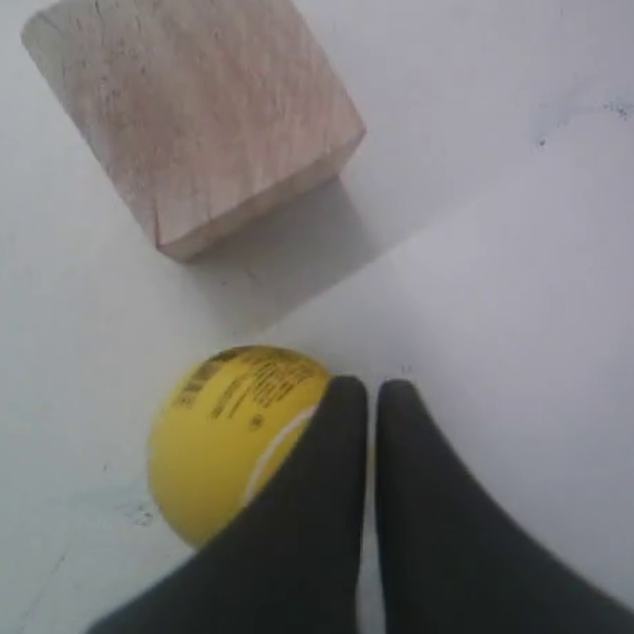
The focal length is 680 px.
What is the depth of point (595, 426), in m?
0.245
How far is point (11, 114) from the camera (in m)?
0.219
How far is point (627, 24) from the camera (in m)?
0.265
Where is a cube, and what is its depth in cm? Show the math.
Location: (191, 103)
Edge pixels: (93, 151), (304, 22)
Apparent size = √((304 − 93)² + (151 − 22)²) = 247 px
Real size ≈ 6.1 cm
Distance from the camera = focal length × real size / apparent size = 680 × 6.1 / 247 = 16.8 cm
